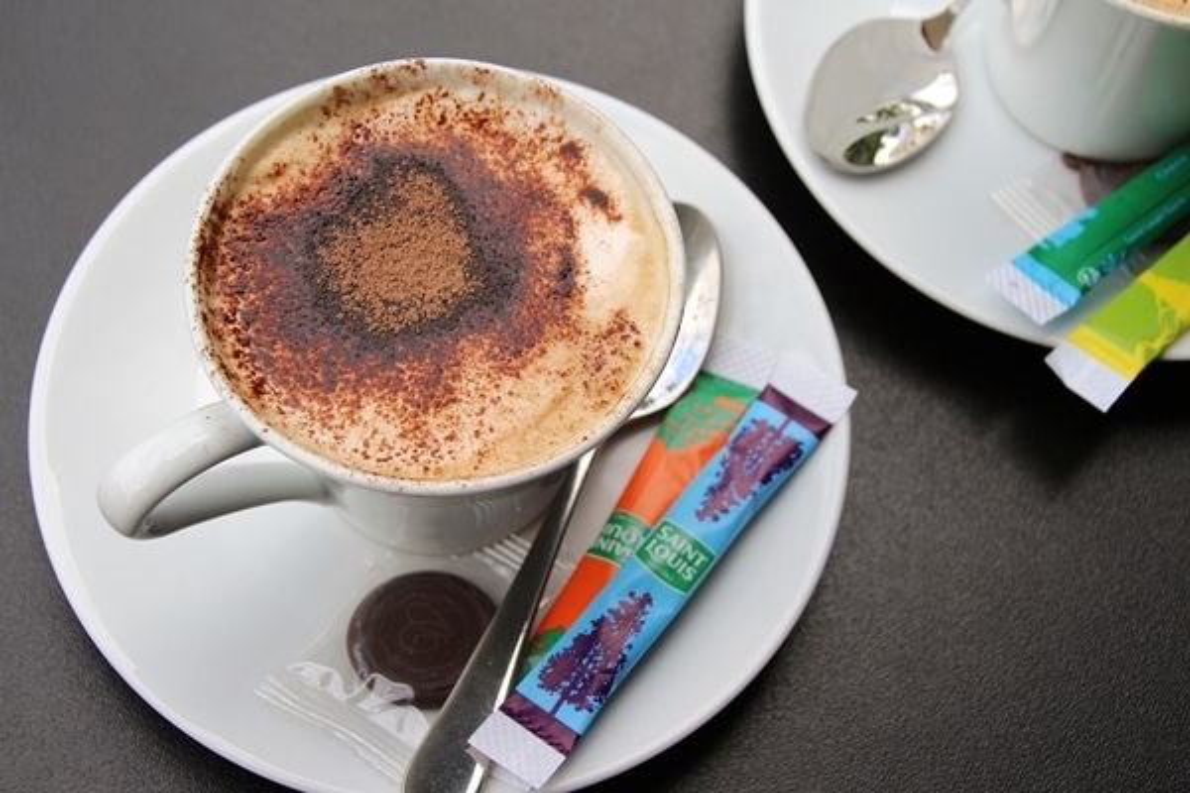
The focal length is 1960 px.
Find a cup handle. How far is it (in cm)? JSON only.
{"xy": [181, 464], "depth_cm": 34.2}
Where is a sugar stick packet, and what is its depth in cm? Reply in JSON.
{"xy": [661, 478], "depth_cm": 41.0}
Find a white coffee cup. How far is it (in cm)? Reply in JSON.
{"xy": [453, 322], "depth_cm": 36.8}
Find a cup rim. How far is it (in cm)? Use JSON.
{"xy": [478, 482], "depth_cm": 34.5}
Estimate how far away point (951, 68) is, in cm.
47.1
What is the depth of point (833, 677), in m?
0.42
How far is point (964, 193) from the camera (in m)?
0.45
